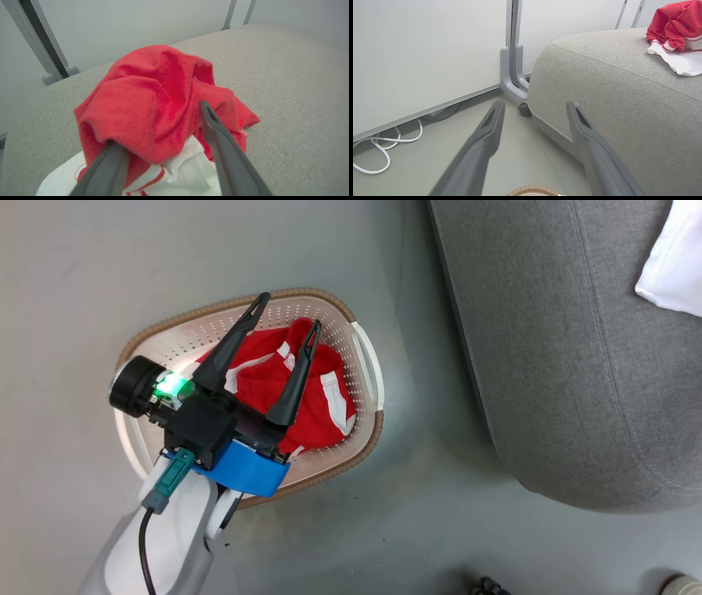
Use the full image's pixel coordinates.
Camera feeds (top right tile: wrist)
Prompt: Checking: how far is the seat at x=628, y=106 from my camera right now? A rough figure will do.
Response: 29 cm

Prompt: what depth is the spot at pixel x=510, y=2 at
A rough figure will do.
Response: 58 cm

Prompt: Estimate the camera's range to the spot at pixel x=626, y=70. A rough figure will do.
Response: 30 cm

